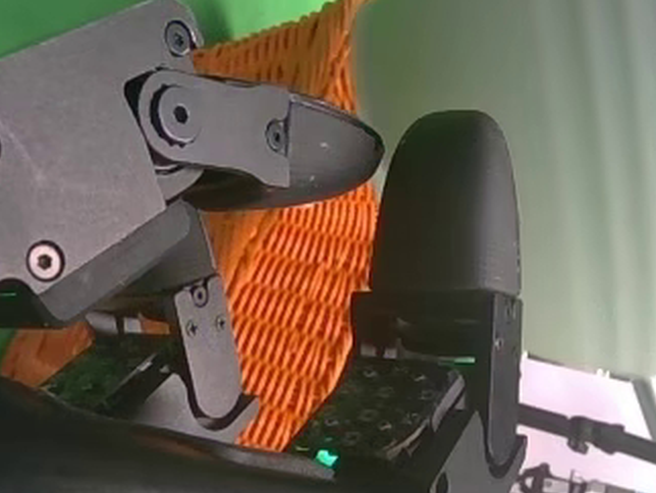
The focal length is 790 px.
How far back from the lens is the basket at pixel 296,271? [cm]
approximately 48.6 cm
Estimate the distance between the camera and point 379,306. [cm]
approximately 15.5 cm
Estimate the true distance between the basket at pixel 296,271 and point 117,365. [cm]
approximately 31.7 cm
